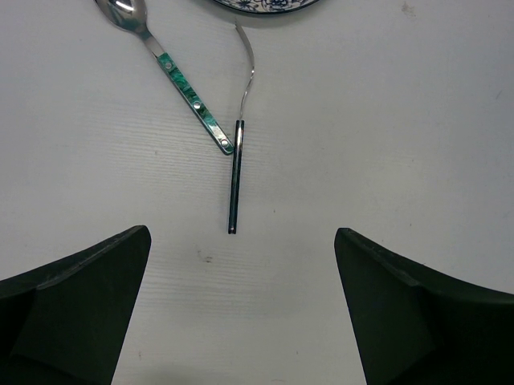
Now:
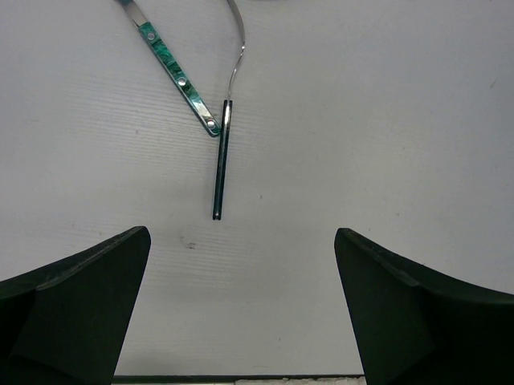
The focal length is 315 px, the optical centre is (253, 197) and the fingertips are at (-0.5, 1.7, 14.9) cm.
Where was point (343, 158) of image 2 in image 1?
[353, 171]
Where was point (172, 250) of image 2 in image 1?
[190, 264]
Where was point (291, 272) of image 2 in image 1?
[306, 284]
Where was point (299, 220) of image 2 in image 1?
[312, 233]
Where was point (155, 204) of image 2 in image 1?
[173, 220]
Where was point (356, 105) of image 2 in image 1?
[363, 120]
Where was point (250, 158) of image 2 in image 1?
[262, 174]
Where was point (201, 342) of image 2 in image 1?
[220, 355]
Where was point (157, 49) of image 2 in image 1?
[174, 76]
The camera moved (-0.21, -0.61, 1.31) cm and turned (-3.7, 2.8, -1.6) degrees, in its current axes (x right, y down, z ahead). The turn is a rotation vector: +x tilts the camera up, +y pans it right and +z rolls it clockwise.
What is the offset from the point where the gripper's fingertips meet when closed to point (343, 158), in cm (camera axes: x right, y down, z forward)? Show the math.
In image 1: (353, 171)
Lens distortion: small
With the camera's turn undone = (353, 171) rotated by (3.7, -2.8, 1.6) degrees = (338, 153)
Disparity in x = 338 - 343 = -5 px, too small to triangulate
Depth by eye ≈ 33.4 cm
Right of the camera = (x - centre x) × depth / focal length = (343 - 253) × 33.4 / 315 = 9.5 cm
Down from the camera = (y - centre y) × depth / focal length = (158 - 197) × 33.4 / 315 = -4.1 cm
From the fingertips = (right, down, depth) - fingertips = (9.5, -4.1, 33.4) - (-0.5, 1.7, 14.9) = (10.0, -5.8, 18.5) cm
Between the fingers? no
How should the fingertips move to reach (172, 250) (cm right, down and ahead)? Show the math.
In image 1: (190, 264)
Lens distortion: small
With the camera's turn undone = (190, 264) rotated by (3.7, -2.8, 1.6) degrees = (173, 242)
Disparity in y = 242 - 250 = -8 px, too small to triangulate
Depth by eye ≈ 30.6 cm
Right of the camera = (x - centre x) × depth / focal length = (172 - 253) × 30.6 / 315 = -7.9 cm
Down from the camera = (y - centre y) × depth / focal length = (250 - 197) × 30.6 / 315 = 5.1 cm
From the fingertips = (right, down, depth) - fingertips = (-7.9, 5.1, 30.6) - (-0.5, 1.7, 14.9) = (-7.4, 3.4, 15.7) cm
Between the fingers? no
